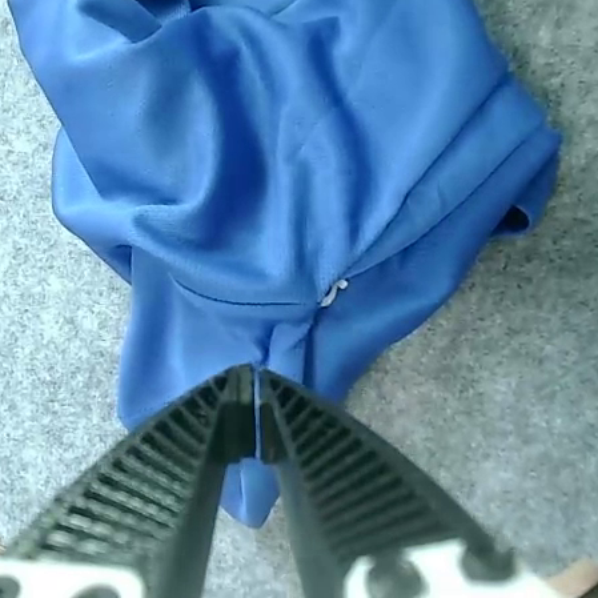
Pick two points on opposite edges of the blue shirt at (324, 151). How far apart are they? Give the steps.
Real span ~ 16.0 cm
Opposite edges: (53, 210), (537, 105)
Span in pixels = sqrt((537 - 53)**2 + (210 - 105)**2) = 495 px
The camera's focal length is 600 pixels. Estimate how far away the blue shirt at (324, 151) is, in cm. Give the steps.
Depth = focal length * real span / span in pixels = 600 * 16.0 / 495 = 19.4 cm
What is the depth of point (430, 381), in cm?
21.4
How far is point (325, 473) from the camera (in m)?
0.097
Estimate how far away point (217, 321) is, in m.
0.190
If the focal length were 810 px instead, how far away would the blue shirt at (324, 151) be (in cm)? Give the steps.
Depth = focal length * real span / span in pixels = 810 * 16.0 / 495 = 26.2 cm
